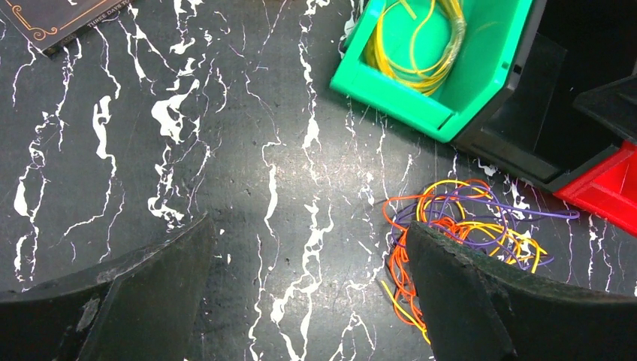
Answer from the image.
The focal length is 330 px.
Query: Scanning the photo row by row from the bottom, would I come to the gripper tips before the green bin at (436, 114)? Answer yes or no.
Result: Yes.
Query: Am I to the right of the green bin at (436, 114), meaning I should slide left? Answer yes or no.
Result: no
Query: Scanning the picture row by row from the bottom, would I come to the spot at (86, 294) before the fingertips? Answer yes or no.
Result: Yes.
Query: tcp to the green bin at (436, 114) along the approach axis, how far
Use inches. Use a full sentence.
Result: Depth-wise, along the approach, the green bin at (436, 114) lies in front of the fingers by 5.4 inches.
